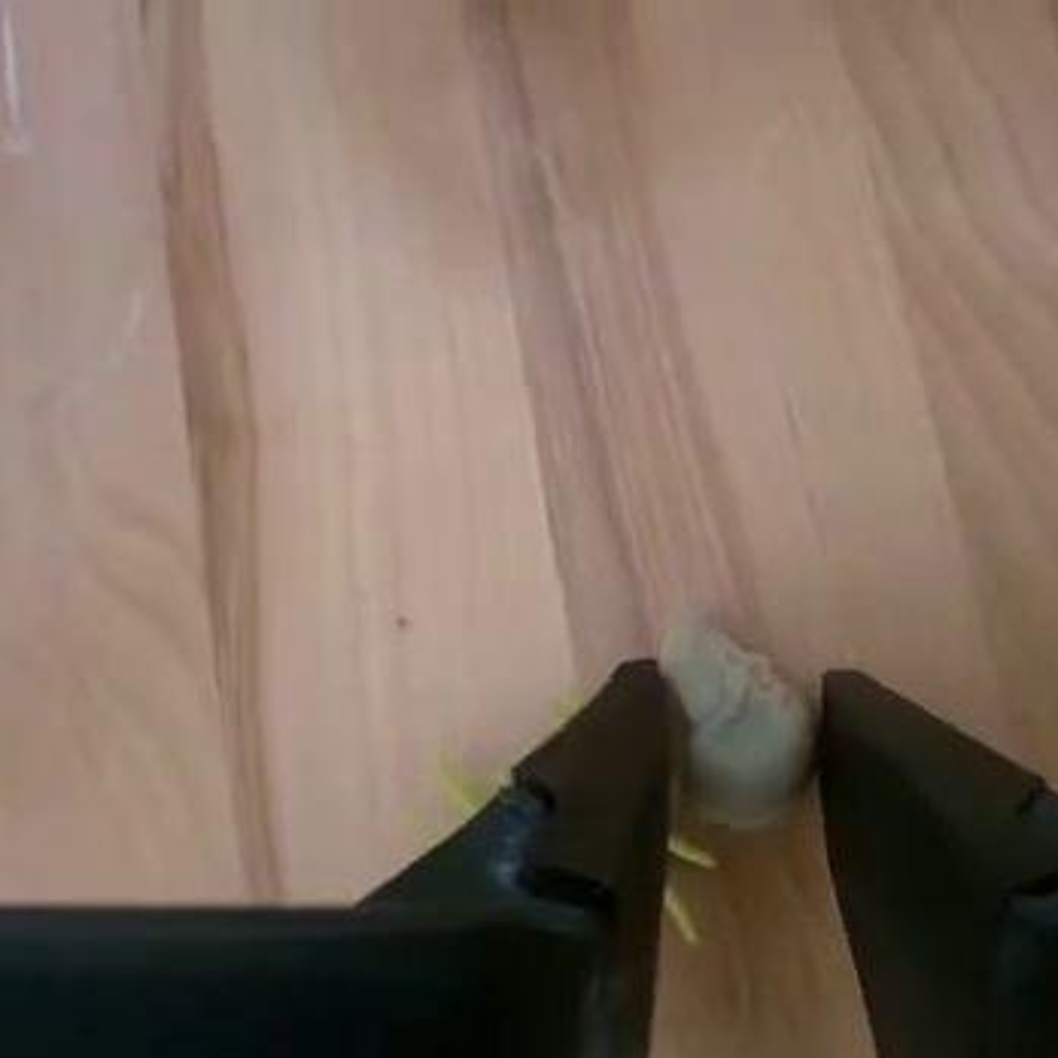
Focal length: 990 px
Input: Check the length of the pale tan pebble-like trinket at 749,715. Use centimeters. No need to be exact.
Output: 2 centimetres
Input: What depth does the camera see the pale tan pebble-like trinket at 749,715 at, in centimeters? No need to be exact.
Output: 10 centimetres
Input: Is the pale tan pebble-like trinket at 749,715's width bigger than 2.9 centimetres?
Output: Nope
